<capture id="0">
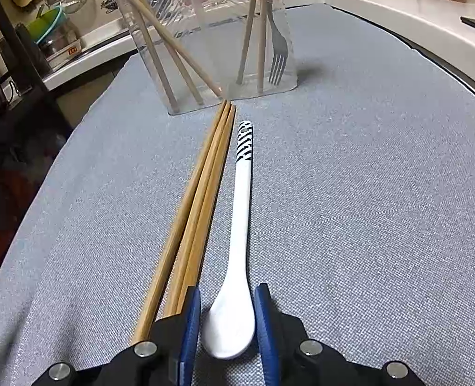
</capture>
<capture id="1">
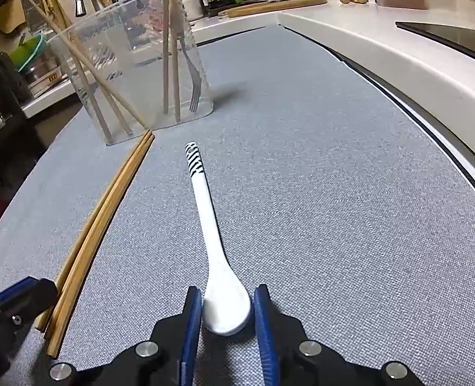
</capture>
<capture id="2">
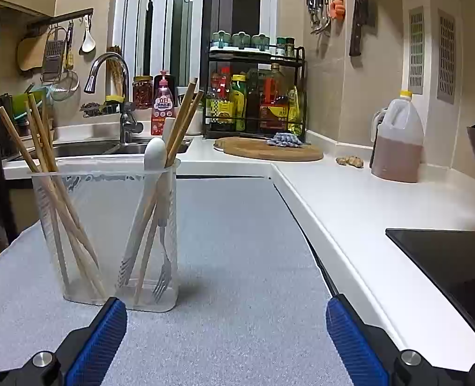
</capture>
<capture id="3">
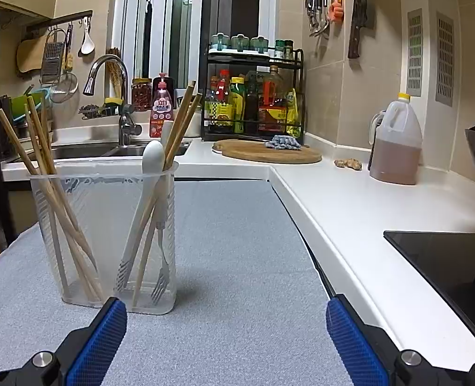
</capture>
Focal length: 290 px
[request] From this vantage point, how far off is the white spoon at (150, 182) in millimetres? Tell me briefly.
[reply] Maybe 240 mm.
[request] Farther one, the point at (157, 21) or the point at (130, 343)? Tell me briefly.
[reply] The point at (157, 21), it's more distant.
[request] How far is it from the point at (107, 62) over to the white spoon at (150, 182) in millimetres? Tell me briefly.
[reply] Best guess: 1103 mm.
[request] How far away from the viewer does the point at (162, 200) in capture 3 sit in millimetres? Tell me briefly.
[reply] The depth is 249 mm.
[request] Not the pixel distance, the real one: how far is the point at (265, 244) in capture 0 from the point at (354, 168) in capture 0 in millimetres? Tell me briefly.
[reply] It's about 78 mm.
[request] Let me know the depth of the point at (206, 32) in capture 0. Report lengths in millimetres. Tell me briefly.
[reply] About 240 mm.
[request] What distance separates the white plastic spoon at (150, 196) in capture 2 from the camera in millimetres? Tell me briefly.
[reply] I'd estimate 246 mm.
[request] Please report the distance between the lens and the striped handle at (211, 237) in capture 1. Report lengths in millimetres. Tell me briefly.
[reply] Maybe 161 mm.
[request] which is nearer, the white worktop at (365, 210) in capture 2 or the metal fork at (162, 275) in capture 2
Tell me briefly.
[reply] The metal fork, I think.
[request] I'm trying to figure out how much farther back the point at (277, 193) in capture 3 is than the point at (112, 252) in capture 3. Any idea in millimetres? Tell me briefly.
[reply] Around 369 mm, I think.
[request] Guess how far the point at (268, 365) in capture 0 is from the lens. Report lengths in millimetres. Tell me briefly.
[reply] 74 mm.
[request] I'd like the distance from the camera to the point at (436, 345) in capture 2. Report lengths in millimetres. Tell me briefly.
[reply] The point at (436, 345) in capture 2 sits about 168 mm away.
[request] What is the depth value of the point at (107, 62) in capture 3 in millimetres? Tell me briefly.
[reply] Its depth is about 1059 mm.
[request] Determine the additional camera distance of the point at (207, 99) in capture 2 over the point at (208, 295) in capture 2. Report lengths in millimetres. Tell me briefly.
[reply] About 802 mm further away.
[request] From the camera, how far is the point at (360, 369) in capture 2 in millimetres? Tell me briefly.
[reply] Maybe 76 mm.
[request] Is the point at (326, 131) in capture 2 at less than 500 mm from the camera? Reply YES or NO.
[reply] NO.
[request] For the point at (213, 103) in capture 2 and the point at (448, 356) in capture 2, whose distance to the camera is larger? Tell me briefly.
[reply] That would be the point at (213, 103) in capture 2.
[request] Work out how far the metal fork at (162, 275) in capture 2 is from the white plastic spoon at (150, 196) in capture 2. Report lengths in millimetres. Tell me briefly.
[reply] Best guess: 85 mm.
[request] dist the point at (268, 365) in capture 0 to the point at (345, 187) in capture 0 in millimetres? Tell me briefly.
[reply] Around 118 mm.
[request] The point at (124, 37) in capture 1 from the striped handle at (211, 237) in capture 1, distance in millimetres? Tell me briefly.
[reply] Roughly 233 mm in a straight line.
